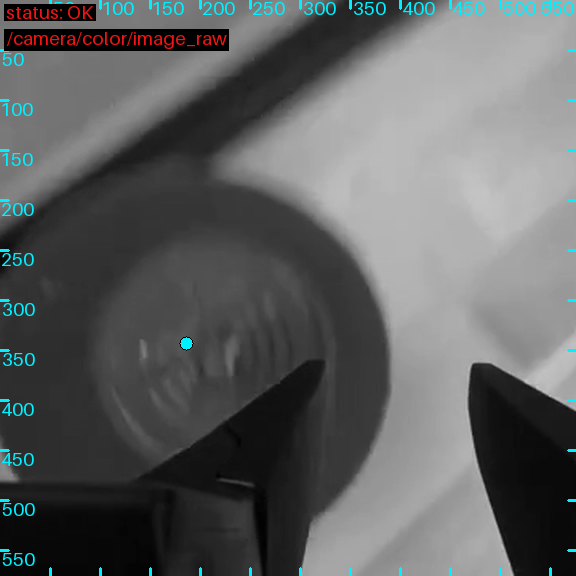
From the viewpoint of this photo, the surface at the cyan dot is 19 cm away.
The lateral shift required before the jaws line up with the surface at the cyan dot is 7 cm left.
